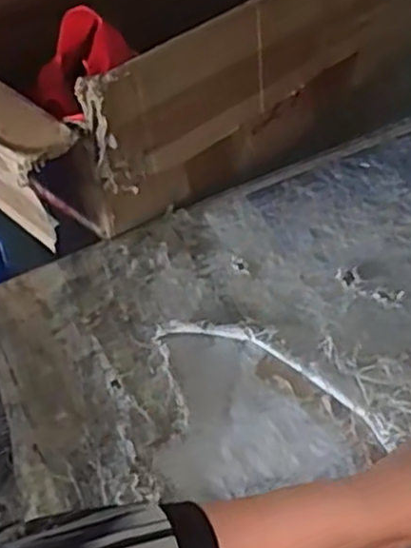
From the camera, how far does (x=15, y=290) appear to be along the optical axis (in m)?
0.665

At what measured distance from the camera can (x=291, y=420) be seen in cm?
54.1

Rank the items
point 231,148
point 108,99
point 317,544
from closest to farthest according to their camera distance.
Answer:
point 317,544, point 108,99, point 231,148

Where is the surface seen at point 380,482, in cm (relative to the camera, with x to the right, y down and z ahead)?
(9.1, 10.8, 38.6)

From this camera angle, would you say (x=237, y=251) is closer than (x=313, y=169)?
Yes

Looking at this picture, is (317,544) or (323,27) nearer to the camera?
(317,544)

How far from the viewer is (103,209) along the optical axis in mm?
673

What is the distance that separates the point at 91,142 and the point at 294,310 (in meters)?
0.221

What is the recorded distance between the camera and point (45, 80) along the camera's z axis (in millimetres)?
665

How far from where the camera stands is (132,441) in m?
0.539

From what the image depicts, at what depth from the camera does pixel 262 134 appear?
0.750 m

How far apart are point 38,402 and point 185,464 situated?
0.134m

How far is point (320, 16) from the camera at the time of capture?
0.678m

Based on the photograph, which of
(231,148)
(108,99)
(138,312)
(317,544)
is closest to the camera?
(317,544)

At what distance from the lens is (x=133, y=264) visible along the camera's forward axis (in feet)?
2.189

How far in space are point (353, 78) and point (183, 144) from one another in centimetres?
29.7

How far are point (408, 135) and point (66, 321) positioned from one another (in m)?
0.407

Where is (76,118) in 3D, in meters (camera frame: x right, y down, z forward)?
(-0.107, -0.129, 0.591)

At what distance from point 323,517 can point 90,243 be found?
1.328 ft

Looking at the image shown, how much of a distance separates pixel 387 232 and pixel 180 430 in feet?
0.871

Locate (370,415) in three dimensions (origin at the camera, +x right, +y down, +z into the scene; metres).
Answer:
(0.118, 0.100, 0.525)

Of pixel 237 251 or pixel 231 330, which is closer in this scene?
pixel 231 330

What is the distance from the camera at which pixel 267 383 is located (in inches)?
22.24
